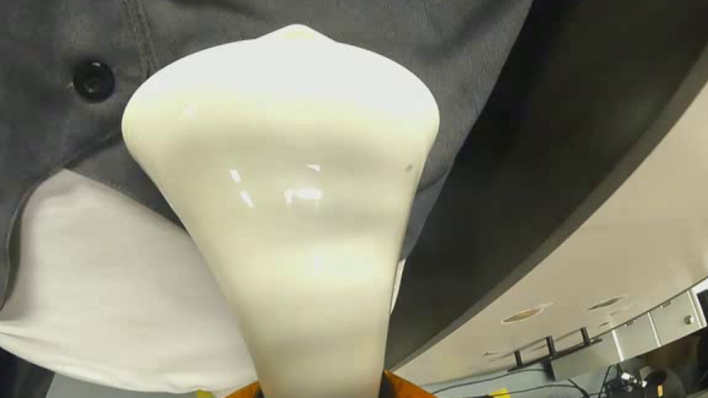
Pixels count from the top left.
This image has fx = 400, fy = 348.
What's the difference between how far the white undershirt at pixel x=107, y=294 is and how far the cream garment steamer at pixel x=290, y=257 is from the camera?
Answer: 9.2 centimeters.
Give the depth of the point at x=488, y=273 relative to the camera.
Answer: 25.1 centimeters.
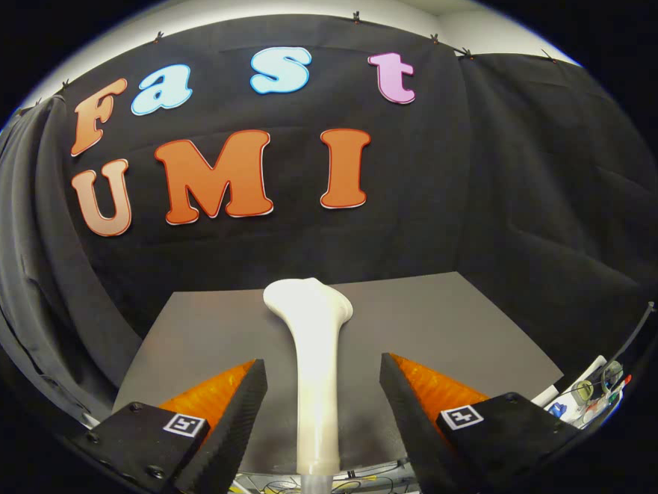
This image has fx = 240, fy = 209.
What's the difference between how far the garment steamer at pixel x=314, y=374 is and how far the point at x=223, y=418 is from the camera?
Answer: 12.6 centimeters.
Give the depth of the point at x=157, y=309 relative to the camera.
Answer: 84.3 centimeters.
